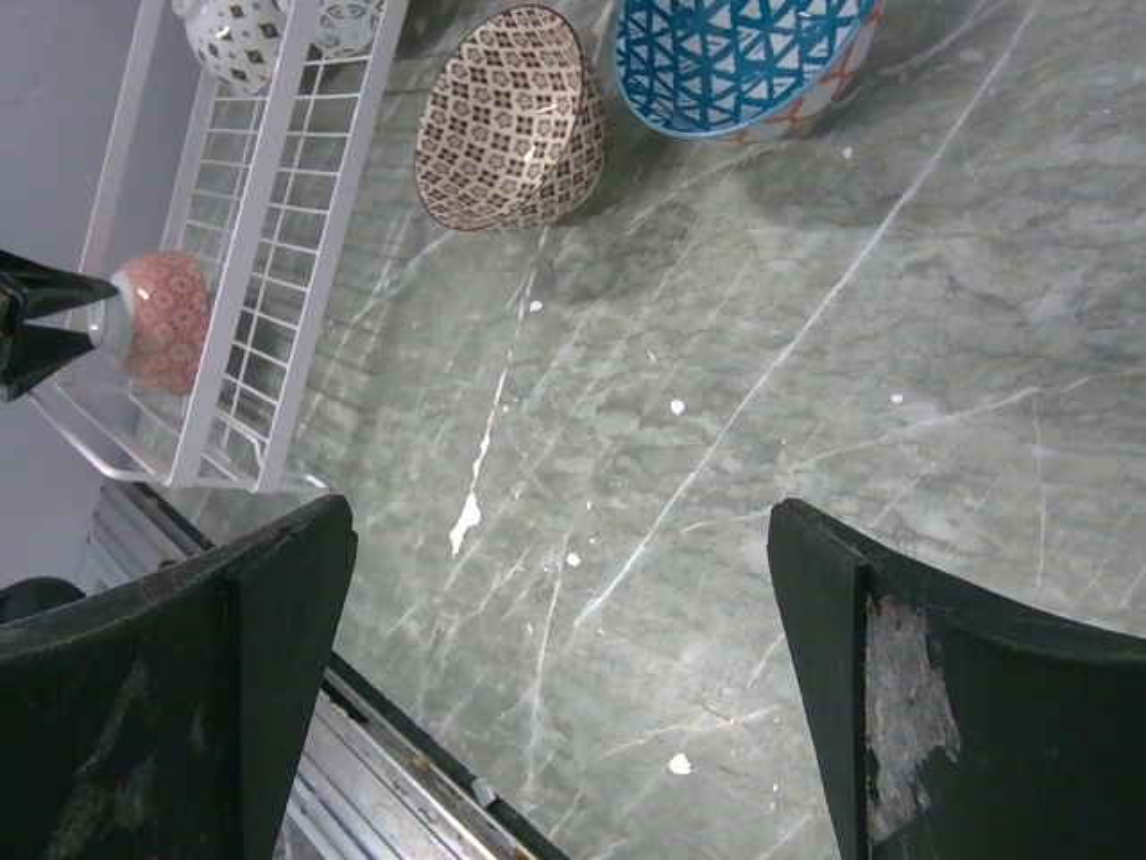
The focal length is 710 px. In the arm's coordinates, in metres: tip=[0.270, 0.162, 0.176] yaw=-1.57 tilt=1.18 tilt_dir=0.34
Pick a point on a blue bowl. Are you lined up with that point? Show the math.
Blue bowl: at (706, 67)
Where the gripper would land if lowered straight down: (840, 526)
Gap right in the image ≈ -0.043 m
Gap up in the image ≈ 0.210 m
Image right, in the arm's axes = (cos(yaw), sin(yaw)) = (cos(-1.57), sin(-1.57)) = (0.001, -1.000)
Image up, in the arm's axes = (-sin(yaw), cos(yaw)) = (1.000, 0.001)
Move = gap right · image right + gap up · image up = -0.043 · (0.001, -1.000) + 0.210 · (1.000, 0.001) = (0.210, 0.043) m
Target = tip + move = (0.270, 0.162) + (0.210, 0.043) = (0.480, 0.205) m
Distance to move = √(0.210² + 0.043²) = 0.214 m
Lined up (within 0.02 m)? 0.214 ≥ 0.02, so no
